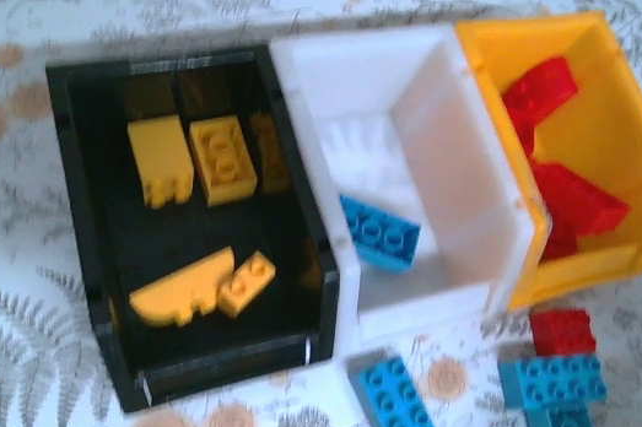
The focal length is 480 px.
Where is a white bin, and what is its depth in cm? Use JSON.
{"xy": [446, 162], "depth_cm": 31.6}
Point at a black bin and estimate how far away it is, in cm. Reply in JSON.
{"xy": [82, 236], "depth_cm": 22.2}
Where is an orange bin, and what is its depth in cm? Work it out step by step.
Location: (611, 119)
Edge pixels: (544, 18), (596, 282)
Span in the image = sqrt((596 - 544)**2 + (282 - 18)**2) = 269 px
Physical span ~ 17.9 cm
Depth = focal length * physical span / span in the image = 480 * 17.9 / 269 = 31.9 cm
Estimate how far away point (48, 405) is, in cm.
27.3
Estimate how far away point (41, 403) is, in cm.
27.3
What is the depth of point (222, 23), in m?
0.36
